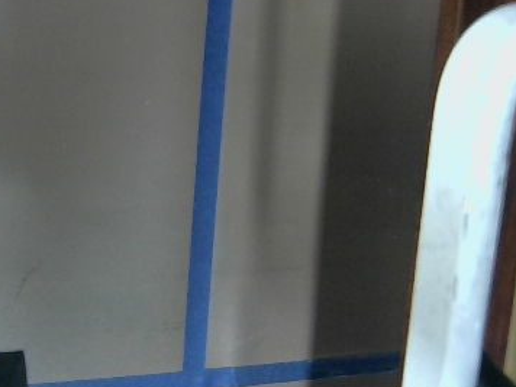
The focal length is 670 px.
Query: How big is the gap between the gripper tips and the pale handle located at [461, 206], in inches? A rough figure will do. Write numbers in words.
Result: three inches
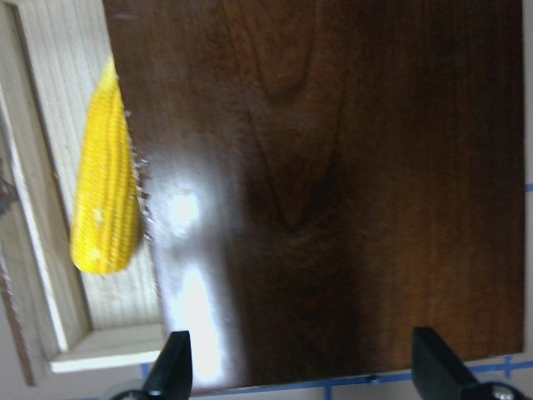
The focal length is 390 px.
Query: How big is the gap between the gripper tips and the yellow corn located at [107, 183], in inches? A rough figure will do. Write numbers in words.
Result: eight inches
